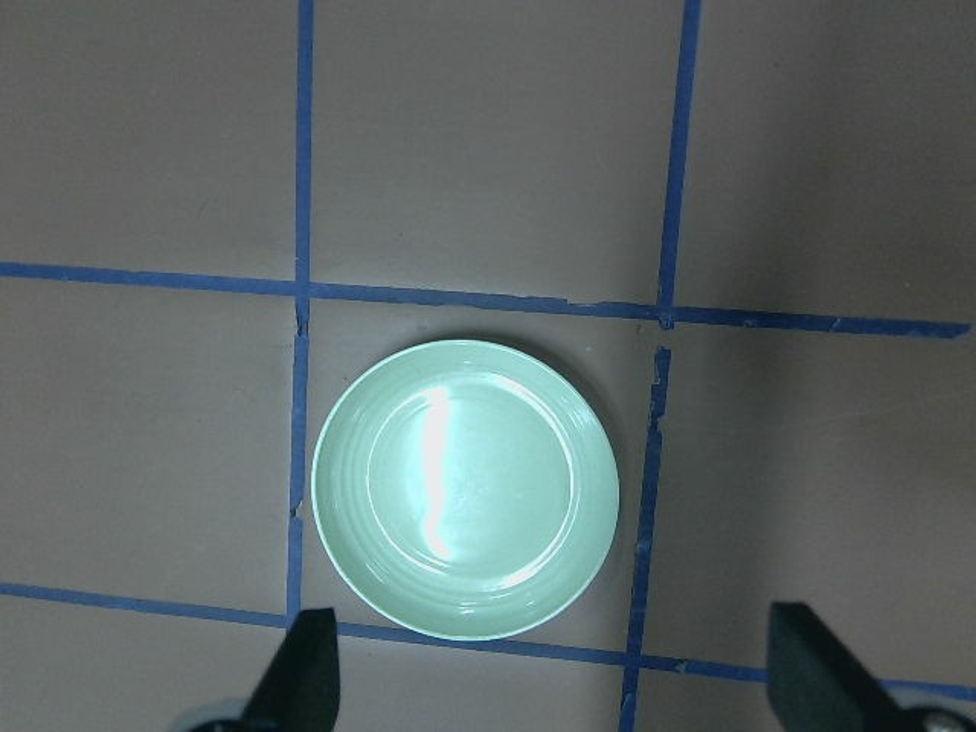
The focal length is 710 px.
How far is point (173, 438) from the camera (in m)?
0.502
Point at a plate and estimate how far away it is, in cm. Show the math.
Position in the image: (458, 488)
Edges: (311, 490), (618, 490)
Apparent size = 618 - 311 = 307 px
Physical size ≈ 20.5 cm
Depth = focal length × physical size / apparent size = 710 × 20.5 / 307 = 47.4 cm
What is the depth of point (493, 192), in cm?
45.7
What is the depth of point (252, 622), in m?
0.516
